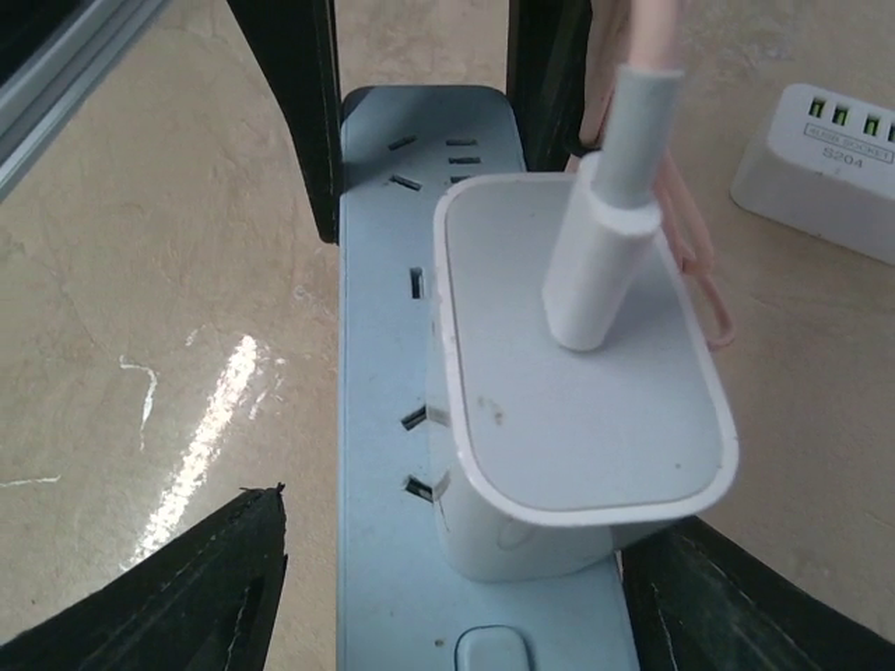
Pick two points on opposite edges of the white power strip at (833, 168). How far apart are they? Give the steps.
Real span ≈ 5.7 cm
Opposite edges: (809, 233), (859, 101)
Apparent span = √((859 − 809)² + (233 − 101)²) = 141 px
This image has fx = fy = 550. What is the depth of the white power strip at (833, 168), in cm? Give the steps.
Distance from the camera = focal length × real span ÷ apparent span = 550 × 5.7 ÷ 141 = 22.2 cm
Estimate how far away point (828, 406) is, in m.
0.200
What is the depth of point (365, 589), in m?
0.081
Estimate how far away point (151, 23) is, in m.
0.296
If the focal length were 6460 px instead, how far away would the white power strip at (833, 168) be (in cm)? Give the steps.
Distance from the camera = focal length × real span ÷ apparent span = 6460 × 5.7 ÷ 141 = 261.1 cm
